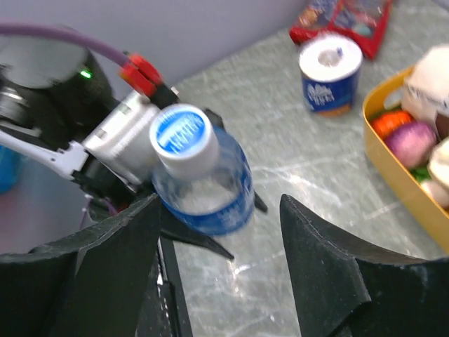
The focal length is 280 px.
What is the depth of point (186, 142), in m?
0.126
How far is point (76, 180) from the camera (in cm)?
47.9
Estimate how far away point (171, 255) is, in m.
0.527
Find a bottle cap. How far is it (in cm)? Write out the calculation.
Position in the image: (183, 138)
Endpoints: (166, 108), (203, 173)
Apparent size = √((203 − 166)² + (173 − 108)²) = 75 px
Real size ≈ 3.7 cm
Distance from the camera = focal length × real size ÷ apparent size = 280 × 3.7 ÷ 75 = 13.8 cm
